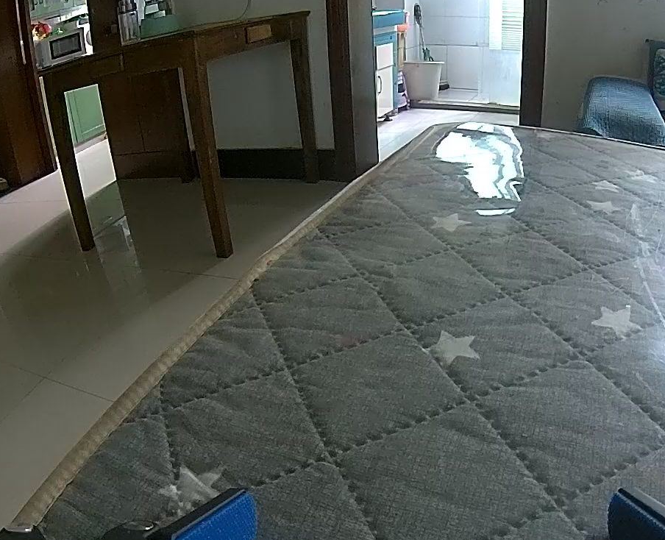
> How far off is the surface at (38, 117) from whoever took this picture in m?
3.24 metres, roughly.
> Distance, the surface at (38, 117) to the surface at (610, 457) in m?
I'd say 3.91 metres.
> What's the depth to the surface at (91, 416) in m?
I'd estimate 1.19 metres.
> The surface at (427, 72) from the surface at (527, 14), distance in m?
The distance is about 1.88 metres.
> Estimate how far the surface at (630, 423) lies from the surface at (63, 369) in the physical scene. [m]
Looks like 1.50 metres.
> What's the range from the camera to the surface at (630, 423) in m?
I'd estimate 0.16 metres.
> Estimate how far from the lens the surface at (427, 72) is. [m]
3.49 metres.
